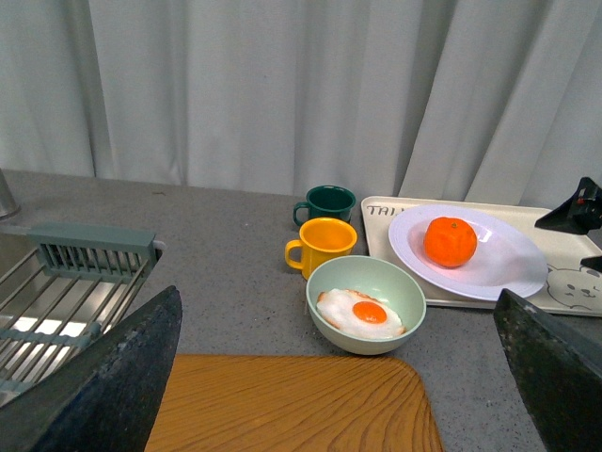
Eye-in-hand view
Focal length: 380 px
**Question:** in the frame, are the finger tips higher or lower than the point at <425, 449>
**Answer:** In the frame, the finger tips appear higher than the point at <425, 449>.

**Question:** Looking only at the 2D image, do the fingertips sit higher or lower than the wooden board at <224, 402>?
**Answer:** In the 2D image, the fingertips appear higher than the wooden board at <224, 402>.

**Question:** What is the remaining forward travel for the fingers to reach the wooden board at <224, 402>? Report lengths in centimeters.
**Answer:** About 14.6 cm.

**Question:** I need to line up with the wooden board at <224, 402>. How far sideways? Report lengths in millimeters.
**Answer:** For the wooden board at <224, 402>: 80 mm left.

